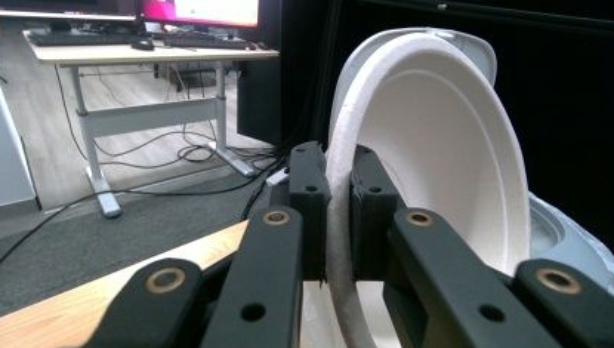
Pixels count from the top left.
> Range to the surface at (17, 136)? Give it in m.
1.55
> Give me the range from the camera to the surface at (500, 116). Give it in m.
0.18
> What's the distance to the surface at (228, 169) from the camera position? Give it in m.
2.01
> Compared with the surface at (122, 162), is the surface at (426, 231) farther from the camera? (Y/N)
N.
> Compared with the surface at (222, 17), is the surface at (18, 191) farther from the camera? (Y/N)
N.
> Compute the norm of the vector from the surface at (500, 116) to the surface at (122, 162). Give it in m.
2.15
